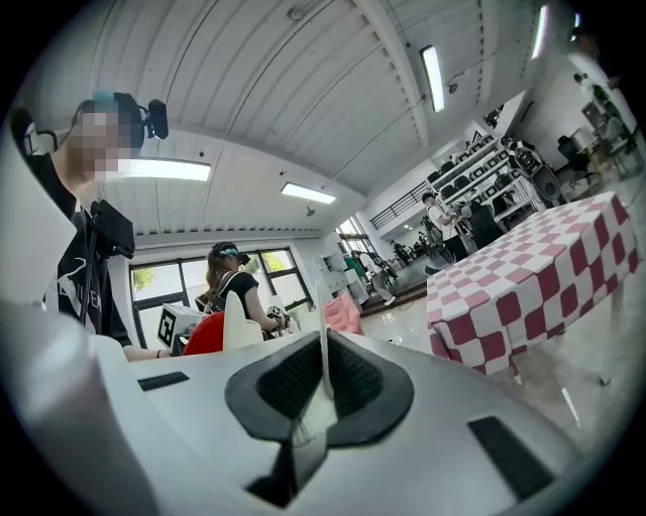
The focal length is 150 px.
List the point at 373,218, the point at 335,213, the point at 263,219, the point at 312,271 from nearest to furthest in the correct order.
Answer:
1. the point at 263,219
2. the point at 312,271
3. the point at 335,213
4. the point at 373,218

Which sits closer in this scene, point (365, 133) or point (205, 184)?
point (205, 184)

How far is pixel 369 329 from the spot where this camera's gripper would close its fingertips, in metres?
3.328

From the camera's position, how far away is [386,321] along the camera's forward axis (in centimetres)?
284.2

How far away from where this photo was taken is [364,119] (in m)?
1.830

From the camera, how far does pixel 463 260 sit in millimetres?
712

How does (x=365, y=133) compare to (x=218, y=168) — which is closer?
(x=218, y=168)

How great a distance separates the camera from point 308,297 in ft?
13.296

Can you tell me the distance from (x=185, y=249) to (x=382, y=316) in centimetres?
425.6

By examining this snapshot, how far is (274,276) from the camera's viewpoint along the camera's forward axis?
3658 millimetres

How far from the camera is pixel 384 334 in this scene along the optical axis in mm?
2378

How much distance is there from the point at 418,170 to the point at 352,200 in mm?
6081

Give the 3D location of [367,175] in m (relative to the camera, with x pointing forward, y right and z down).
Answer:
(3.341, 1.043, -1.960)

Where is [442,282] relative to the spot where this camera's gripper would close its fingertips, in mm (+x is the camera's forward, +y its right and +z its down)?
(517, 578, 72)

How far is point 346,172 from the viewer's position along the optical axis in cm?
294.2

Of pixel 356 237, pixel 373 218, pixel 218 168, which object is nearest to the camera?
pixel 218 168

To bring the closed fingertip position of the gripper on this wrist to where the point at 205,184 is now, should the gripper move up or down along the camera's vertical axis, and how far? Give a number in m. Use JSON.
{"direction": "up", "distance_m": 1.075}

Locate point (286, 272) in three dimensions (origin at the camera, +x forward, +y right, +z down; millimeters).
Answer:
(3952, -1019, 416)

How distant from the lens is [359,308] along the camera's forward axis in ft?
13.449

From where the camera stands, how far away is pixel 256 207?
271.6 cm

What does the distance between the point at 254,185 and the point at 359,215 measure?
6290 mm

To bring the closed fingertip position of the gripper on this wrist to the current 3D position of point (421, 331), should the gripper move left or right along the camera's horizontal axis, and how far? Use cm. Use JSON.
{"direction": "right", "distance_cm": 136.6}

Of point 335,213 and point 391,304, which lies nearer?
point 391,304

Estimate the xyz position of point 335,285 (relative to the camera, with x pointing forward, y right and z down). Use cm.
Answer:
(383.8, 28.2, 73.7)

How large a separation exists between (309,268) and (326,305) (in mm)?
1579

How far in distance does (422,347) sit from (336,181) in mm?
3033

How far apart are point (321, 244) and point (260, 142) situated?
3755mm
